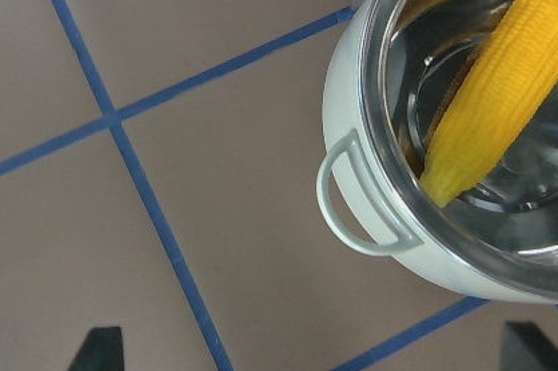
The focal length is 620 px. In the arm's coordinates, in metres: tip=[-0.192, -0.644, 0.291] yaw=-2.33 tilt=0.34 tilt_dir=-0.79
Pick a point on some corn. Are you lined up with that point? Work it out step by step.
Corn: at (529, 48)
Where the gripper would land: (272, 292)
Gap right in the image ~ 0.165 m
Gap up in the image ~ 0.153 m
Image right, in the arm's axes = (cos(yaw), sin(yaw)) = (cos(-2.33), sin(-2.33)) = (-0.688, -0.725)
Image up, in the arm's axes = (-sin(yaw), cos(yaw)) = (0.725, -0.688)
Move = gap right * image right + gap up * image up = 0.165 * (-0.688, -0.725) + 0.153 * (0.725, -0.688) = (-0.003, -0.225) m
New position = tip + move = (-0.192, -0.644) + (-0.003, -0.225) = (-0.195, -0.869) m
Distance to move = sqrt((-0.003)**2 + (-0.225)**2) = 0.225 m
Lined up (within 0.02 m)? 0.225 >= 0.02, so no
